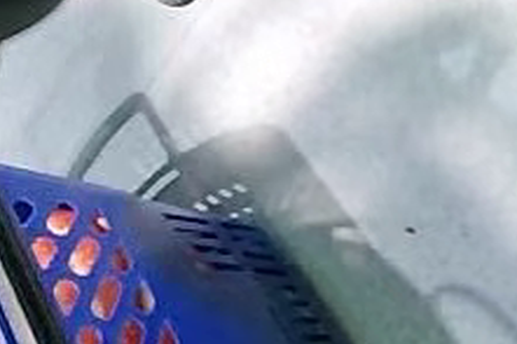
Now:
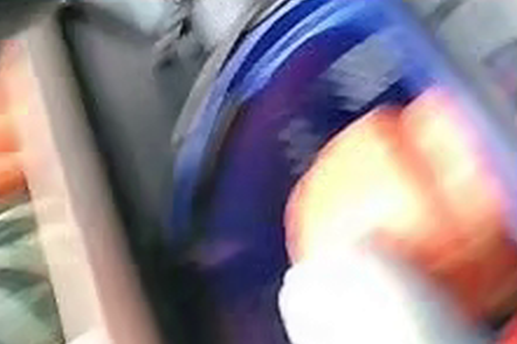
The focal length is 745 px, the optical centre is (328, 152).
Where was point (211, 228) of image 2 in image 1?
out of view
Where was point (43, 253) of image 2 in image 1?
out of view
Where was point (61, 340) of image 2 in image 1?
out of view
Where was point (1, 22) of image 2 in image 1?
on the gripper
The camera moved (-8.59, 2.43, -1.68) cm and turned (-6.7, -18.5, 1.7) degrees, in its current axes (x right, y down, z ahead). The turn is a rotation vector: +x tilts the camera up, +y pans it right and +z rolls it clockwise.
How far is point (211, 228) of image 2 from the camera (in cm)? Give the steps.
Same point in image 1: out of view, so can't triangulate
Depth by eye ≈ 59.1 cm
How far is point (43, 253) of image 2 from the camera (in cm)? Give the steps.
Same point in image 1: out of view, so can't triangulate
Depth by eye ≈ 52.5 cm
